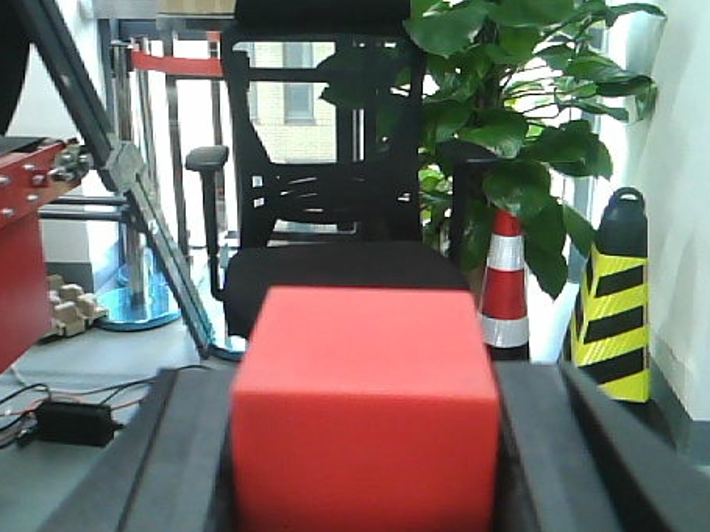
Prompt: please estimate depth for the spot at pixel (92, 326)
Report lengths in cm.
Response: 247.6 cm

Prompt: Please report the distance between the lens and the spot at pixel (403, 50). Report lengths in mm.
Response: 1819 mm

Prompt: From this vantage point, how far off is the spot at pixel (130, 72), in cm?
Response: 223.7 cm

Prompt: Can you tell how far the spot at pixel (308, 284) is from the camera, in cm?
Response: 157.1 cm

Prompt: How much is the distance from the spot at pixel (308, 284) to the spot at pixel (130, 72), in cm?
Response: 106.5 cm

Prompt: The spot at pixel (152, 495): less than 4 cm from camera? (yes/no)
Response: no

